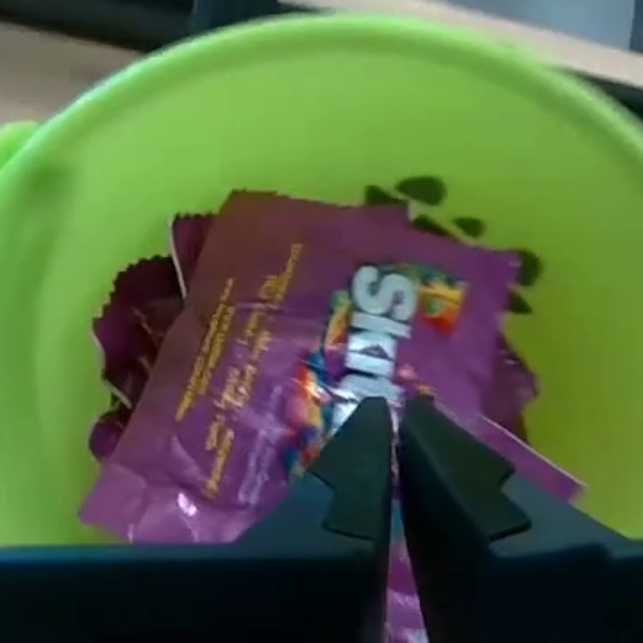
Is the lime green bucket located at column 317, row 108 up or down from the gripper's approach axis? up
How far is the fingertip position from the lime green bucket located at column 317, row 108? 0.062 metres
